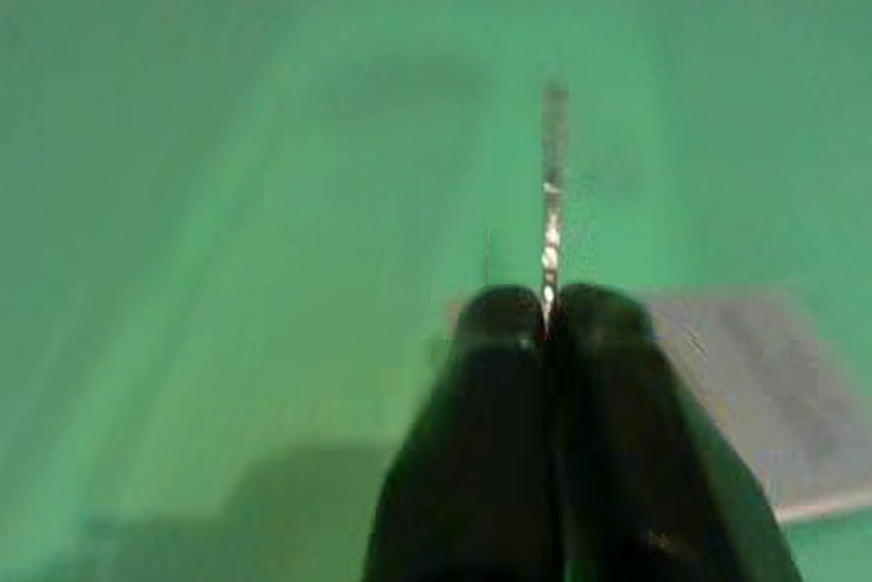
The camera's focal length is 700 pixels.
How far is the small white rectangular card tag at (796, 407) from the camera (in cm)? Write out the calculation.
Actual span: about 5.7 cm
Endpoints: (715, 287), (864, 507)
Apparent span = sqrt((864 - 715)^2 + (507 - 287)^2) = 266 px
Depth = focal length * actual span / apparent span = 700 * 5.7 / 266 = 15.0 cm
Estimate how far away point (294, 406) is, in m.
0.153
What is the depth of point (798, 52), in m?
0.244
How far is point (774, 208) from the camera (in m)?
0.192
